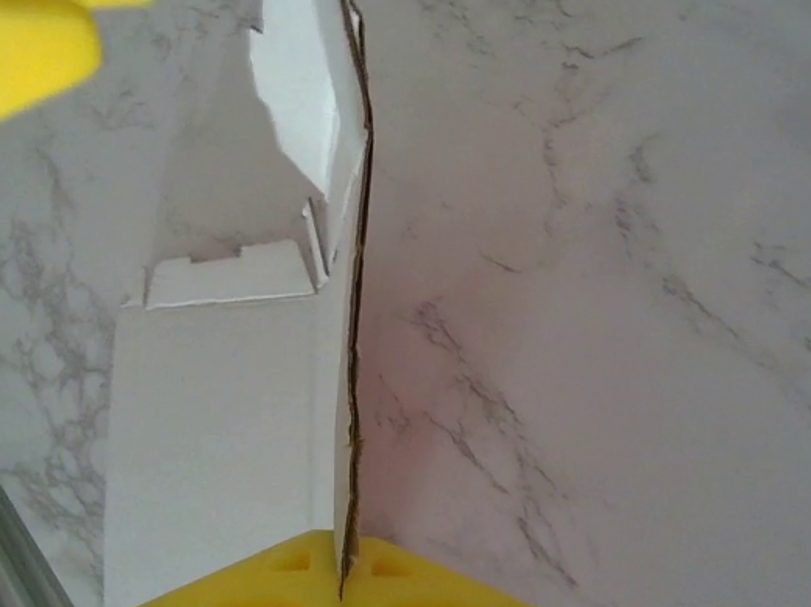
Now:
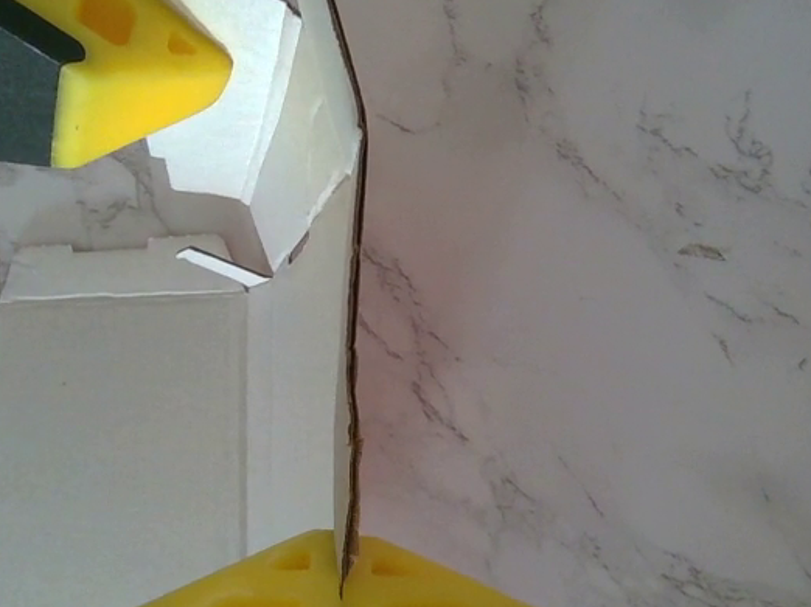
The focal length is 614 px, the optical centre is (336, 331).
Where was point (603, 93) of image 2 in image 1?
[711, 227]
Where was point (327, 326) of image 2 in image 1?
[435, 456]
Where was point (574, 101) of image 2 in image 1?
[679, 236]
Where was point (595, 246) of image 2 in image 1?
[711, 384]
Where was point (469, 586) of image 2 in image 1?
on the gripper
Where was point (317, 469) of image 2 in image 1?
hidden
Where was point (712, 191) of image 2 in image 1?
out of view
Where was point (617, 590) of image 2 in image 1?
out of view
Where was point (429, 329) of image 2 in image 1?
[535, 465]
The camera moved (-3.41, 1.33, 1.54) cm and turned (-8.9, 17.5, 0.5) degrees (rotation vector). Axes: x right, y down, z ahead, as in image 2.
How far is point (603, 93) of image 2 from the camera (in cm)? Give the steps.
In image 1: (711, 227)
Lens distortion: small
With the camera's turn undone = (711, 227) rotated by (8.9, -17.5, -0.5) degrees = (495, 142)
Disparity in x = 495 - 603 = -108 px
Pixels from centre = 495 - 336 = 159 px
Depth = (focal length × move right - pixels from centre × move ahead) / disparity = (614 × (-3.41) - 159 × 1.54) / (-108) = (-2093.74 - 244.86) / (-108) = -2338.6 / (-108) = 21.7 cm
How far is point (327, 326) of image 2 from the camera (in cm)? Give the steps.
In image 1: (435, 456)
Lens distortion: small
With the camera's turn undone = (435, 456) rotated by (8.9, -17.5, -0.5) degrees = (246, 358)
Disparity in x = 246 - 327 = -81 px
Pixels from centre = 246 - 336 = -90 px
Depth = (focal length × move right - pixels from centre × move ahead) / disparity = (614 × (-3.41) - (-90) × 1.54) / (-81) = (-2093.74 - (-138.6)) / (-81) = -1955.14 / (-81) = 24.1 cm
